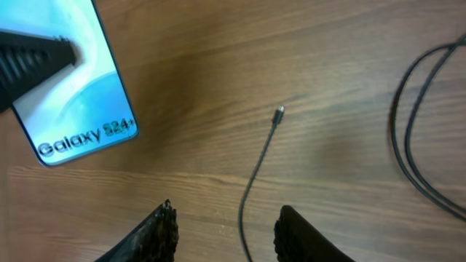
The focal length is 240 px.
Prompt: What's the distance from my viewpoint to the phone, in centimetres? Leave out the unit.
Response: 17.8

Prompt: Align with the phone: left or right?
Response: left

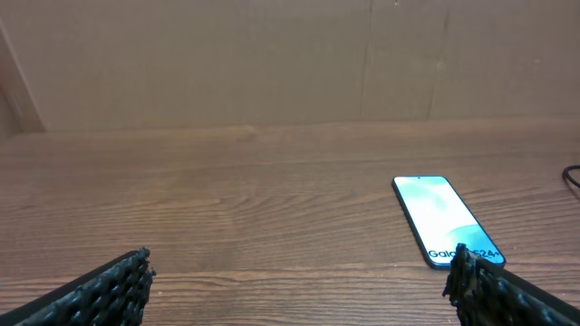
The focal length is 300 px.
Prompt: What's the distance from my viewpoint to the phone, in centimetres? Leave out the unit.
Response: 33.7

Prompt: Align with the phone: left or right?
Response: right

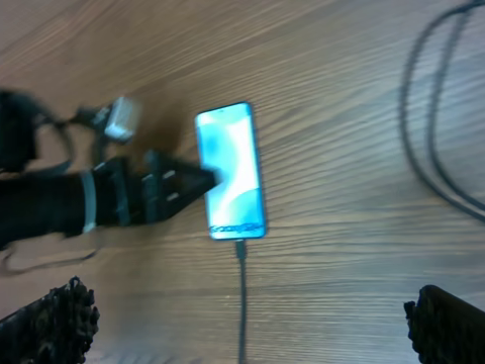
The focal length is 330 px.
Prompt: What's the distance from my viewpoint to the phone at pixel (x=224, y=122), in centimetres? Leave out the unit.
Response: 38.7

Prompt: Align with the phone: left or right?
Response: left

